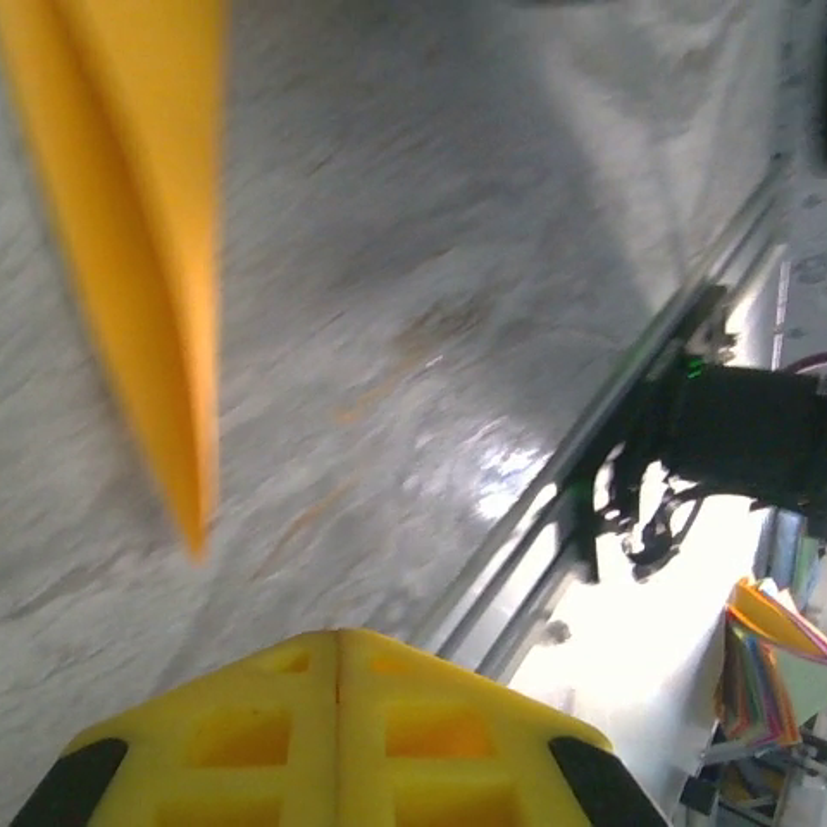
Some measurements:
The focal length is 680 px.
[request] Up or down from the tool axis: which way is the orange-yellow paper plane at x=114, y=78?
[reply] up
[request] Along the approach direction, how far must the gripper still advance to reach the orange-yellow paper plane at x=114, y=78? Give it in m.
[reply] ~0.046 m
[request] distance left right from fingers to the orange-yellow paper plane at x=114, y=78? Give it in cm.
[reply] left by 3.4 cm
